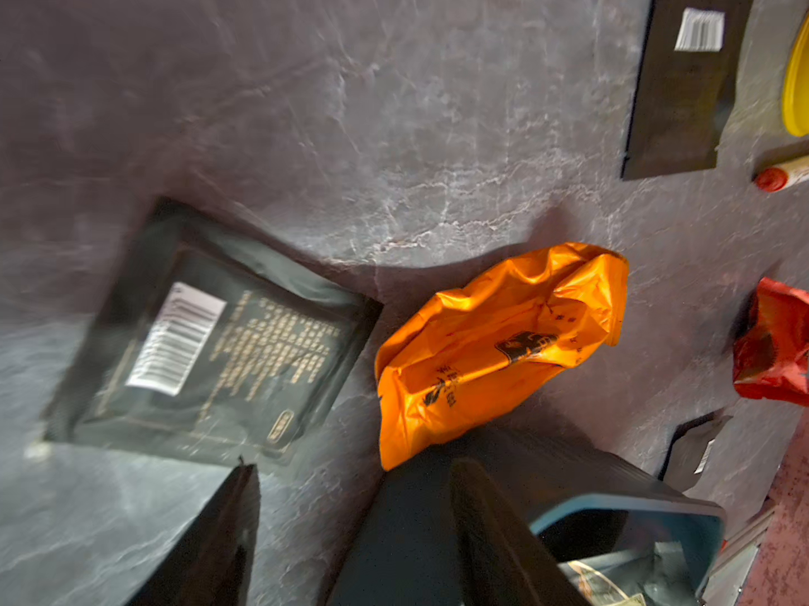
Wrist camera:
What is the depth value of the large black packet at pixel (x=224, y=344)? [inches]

5.2 inches.

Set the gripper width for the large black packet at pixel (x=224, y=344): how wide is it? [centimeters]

9.0 centimeters.

